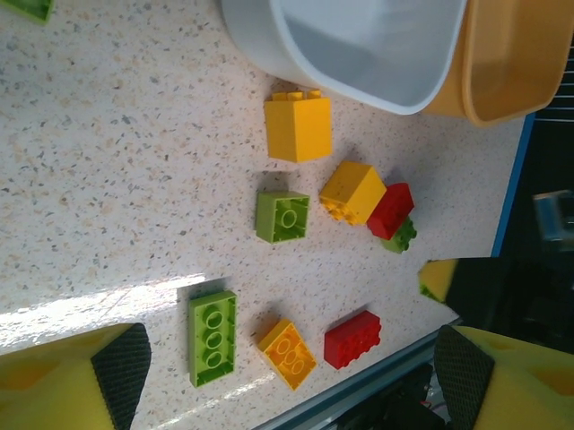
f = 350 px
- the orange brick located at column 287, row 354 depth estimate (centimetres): 28.1
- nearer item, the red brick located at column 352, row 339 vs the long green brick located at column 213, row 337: long green brick
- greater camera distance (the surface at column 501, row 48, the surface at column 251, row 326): surface at column 501, row 48
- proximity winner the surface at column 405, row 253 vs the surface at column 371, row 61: surface at column 371, row 61
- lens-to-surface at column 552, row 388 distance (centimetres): 6.8
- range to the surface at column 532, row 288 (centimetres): 24.1
